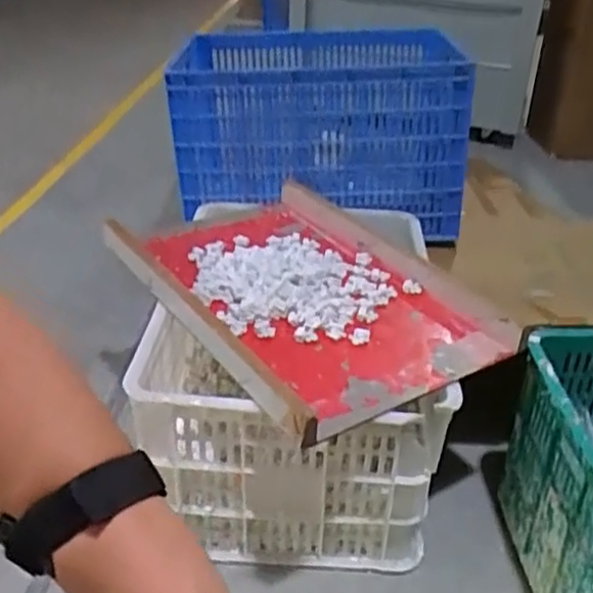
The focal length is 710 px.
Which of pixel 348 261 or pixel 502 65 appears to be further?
pixel 502 65

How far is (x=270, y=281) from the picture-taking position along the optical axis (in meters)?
1.03

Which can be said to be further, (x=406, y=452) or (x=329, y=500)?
(x=329, y=500)

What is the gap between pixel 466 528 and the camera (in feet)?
3.60

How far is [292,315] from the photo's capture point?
3.282ft

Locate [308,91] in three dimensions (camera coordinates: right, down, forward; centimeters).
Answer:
(2.6, -44.7, 155.5)

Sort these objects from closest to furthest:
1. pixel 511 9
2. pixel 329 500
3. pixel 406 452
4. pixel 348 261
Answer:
1. pixel 406 452
2. pixel 329 500
3. pixel 348 261
4. pixel 511 9

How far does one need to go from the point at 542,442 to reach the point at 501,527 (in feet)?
0.64

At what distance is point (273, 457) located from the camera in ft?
3.20

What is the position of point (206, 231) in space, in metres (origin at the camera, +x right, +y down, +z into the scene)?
(-0.156, -0.112, 1.228)

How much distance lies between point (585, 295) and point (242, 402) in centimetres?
97.7

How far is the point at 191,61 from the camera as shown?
178.3cm

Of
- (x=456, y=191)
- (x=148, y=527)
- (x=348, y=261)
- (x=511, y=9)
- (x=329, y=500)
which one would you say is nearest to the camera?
(x=148, y=527)

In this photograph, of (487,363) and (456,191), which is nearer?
(487,363)

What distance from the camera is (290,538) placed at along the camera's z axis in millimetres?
1010

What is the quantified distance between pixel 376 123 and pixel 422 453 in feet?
2.88

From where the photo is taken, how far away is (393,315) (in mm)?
1013

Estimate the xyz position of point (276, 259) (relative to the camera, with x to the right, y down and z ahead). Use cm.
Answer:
(-3.0, -5.7, 109.1)

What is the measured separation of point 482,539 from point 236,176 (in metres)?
0.86

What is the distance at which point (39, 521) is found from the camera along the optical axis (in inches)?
12.96

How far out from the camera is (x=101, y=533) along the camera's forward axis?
313 millimetres

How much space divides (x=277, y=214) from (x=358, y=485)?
548mm

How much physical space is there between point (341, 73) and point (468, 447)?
0.77m
